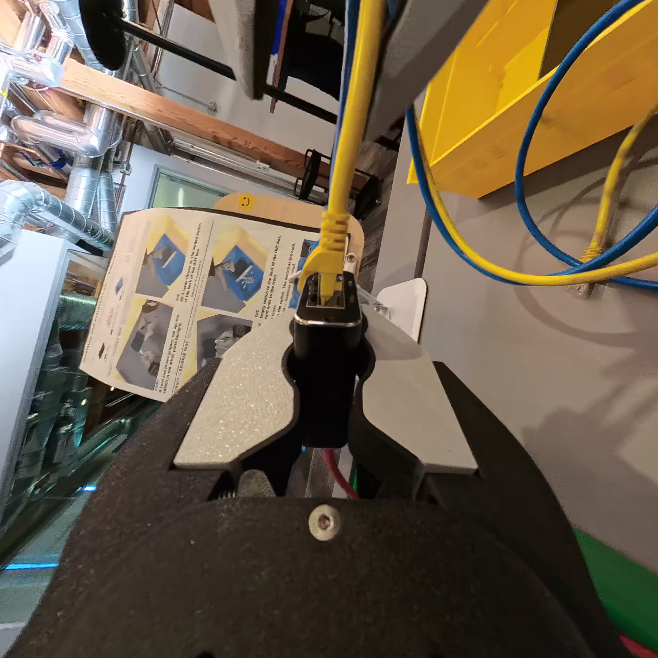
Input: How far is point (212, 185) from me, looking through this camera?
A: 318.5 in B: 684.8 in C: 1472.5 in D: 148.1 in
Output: D
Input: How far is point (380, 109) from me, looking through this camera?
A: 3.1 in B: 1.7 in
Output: A
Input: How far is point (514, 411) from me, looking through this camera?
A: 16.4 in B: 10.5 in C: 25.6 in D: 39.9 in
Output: B
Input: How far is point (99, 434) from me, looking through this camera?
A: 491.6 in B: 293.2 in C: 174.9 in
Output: C
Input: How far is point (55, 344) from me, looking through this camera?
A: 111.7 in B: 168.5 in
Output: A
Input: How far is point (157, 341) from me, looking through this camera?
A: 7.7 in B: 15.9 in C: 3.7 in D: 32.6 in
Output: B
